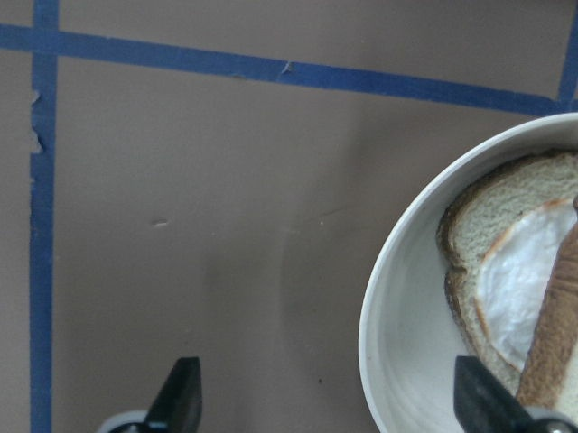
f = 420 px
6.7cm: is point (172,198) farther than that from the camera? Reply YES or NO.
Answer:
YES
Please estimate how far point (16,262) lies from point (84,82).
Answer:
Roughly 7.4cm in a straight line.
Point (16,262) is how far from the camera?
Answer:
Around 16.1cm.
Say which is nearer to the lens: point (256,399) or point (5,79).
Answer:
Looks like point (5,79).
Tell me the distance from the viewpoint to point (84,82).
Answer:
Depth: 15.0cm.
